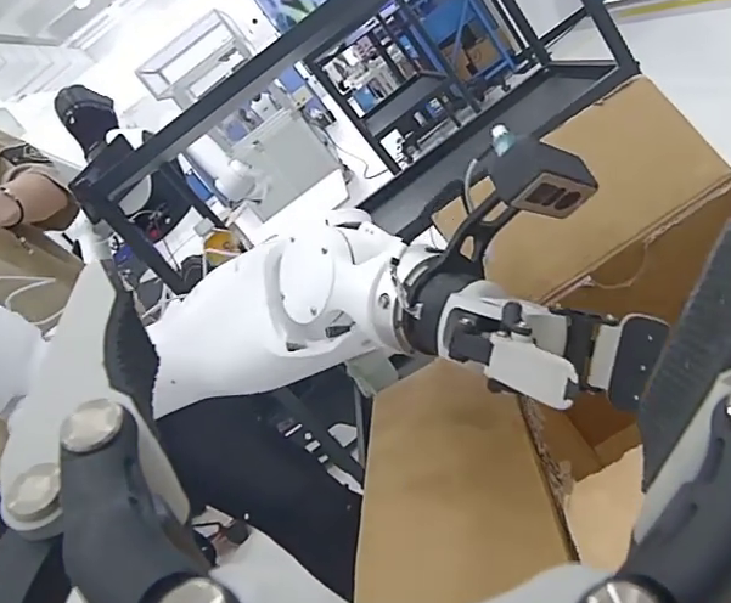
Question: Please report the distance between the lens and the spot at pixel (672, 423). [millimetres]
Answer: 88 millimetres

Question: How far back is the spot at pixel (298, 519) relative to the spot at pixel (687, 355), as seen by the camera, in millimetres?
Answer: 995 millimetres

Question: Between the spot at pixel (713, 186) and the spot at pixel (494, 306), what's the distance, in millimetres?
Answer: 241 millimetres

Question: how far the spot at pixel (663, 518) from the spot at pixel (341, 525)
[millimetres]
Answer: 1113 millimetres

